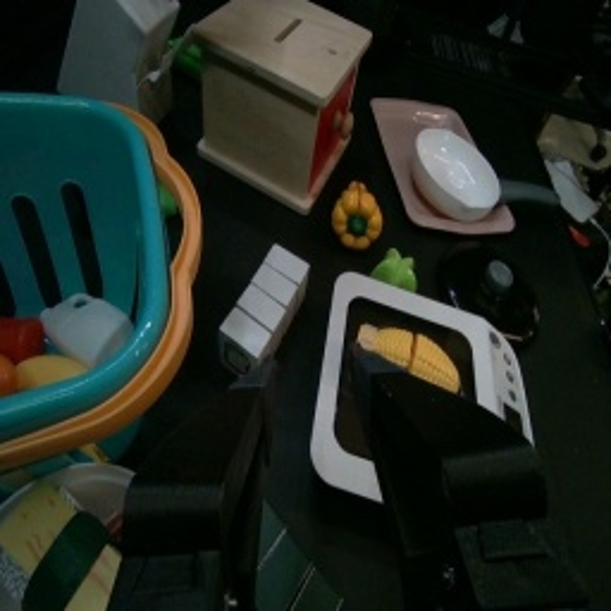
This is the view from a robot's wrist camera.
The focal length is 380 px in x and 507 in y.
i need the depth for the spot at (289, 383)
In mm, please. -> 337 millimeters
Where along the depth axis is the spot at (526, 492), counting from the camera, in mm? -> 72 millimeters
From the viewpoint of this shot, is the spot at (230, 208) under 1000 millimeters away? -> yes
